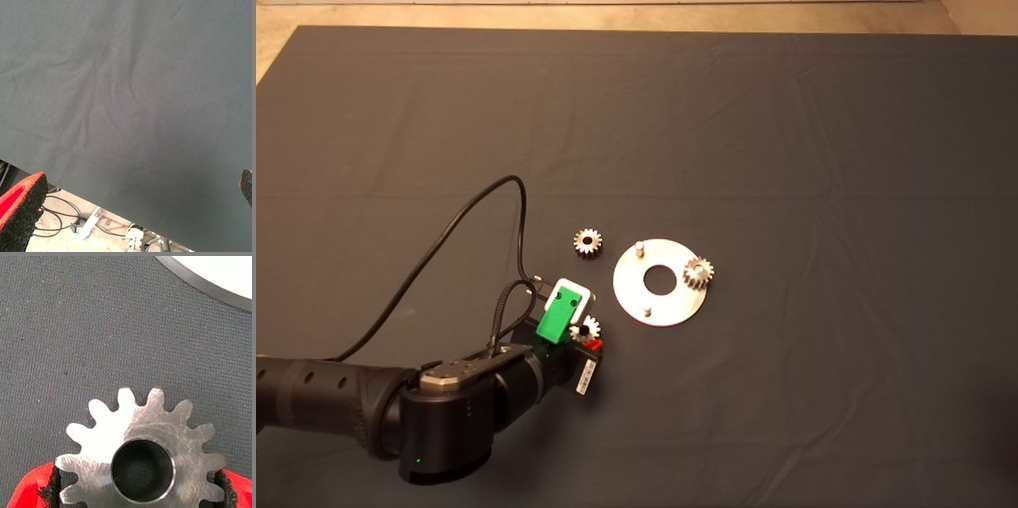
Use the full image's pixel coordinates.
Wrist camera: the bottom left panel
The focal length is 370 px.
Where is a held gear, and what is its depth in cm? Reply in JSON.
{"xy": [87, 470], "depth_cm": 9.3}
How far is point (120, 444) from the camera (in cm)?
9.4
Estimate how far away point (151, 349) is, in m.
0.12
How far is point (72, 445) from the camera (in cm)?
10.9
